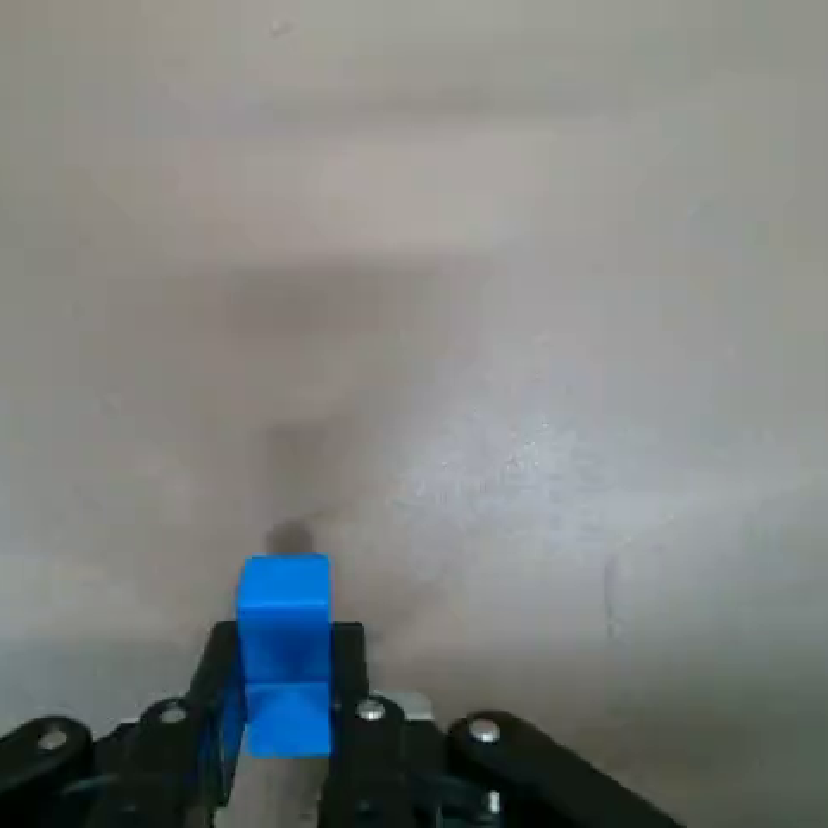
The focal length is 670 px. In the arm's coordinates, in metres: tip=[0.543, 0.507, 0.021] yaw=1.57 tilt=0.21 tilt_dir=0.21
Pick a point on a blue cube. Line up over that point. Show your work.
Blue cube: at (285, 604)
Going straight down, the gripper lands at: (293, 650)
Error right in the picture ≈ -0.001 m
Error up in the picture ≈ 0.024 m
Picture right, in the arm's axes = (cos(yaw), sin(yaw)) = (cos(1.57), sin(1.57)) = (0.001, 1.000)
Picture up, in the arm's axes = (-sin(yaw), cos(yaw)) = (-1.000, 0.001)
Move = error right × picture right + error up × picture up = -0.001 × (0.001, 1.000) + 0.024 × (-1.000, 0.001) = (-0.024, -0.001) m
Goal = tip + move = (0.543, 0.507) + (-0.024, -0.001) = (0.519, 0.506) m
Length of the move = √((-0.024)² + (-0.001)²) = 0.024 m
Lined up already (within 0.02 m)? 0.024 ≥ 0.02, so no
